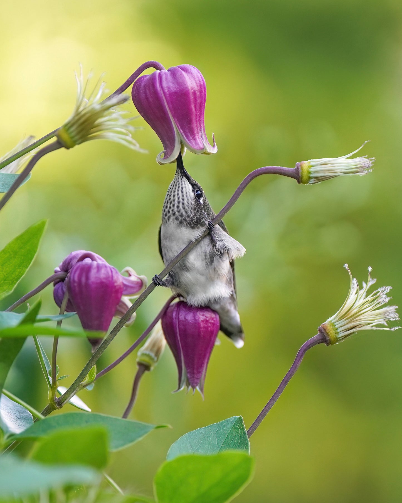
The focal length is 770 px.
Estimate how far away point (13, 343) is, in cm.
14.1
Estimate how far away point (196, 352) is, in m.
0.205
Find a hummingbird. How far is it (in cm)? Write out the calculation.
Location: (205, 257)
Edge pixels: (176, 159), (236, 346)
Size in the image = √((236 - 176)² + (346 - 159)²) = 196 px
True size ≈ 6.6 cm
Distance = focal length × true size / size in the image = 770 × 6.6 / 196 = 25.9 cm
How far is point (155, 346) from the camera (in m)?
0.218
